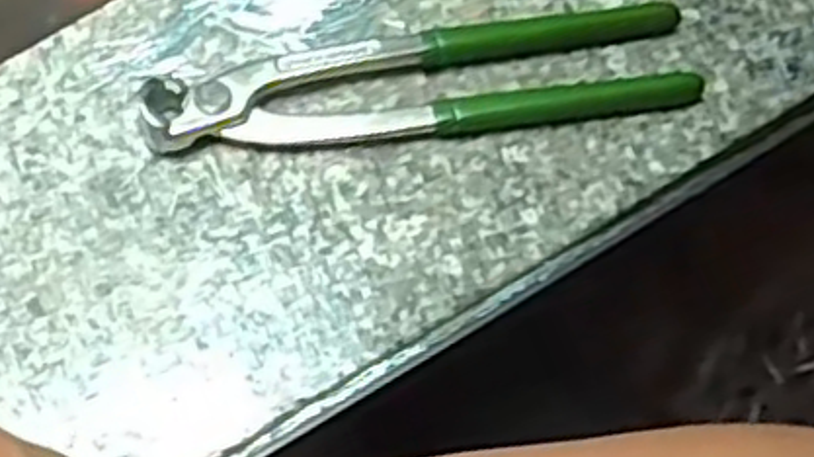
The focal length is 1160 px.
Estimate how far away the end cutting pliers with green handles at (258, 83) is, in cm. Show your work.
Edges: (150, 147), (697, 76)
Physical size ≈ 19.7 cm
Size in pixels = √((697 - 150)² + (147 - 76)²) = 552 px
Distance from the camera = focal length · physical size / size in pixels = 1160 · 19.7 / 552 = 41.4 cm
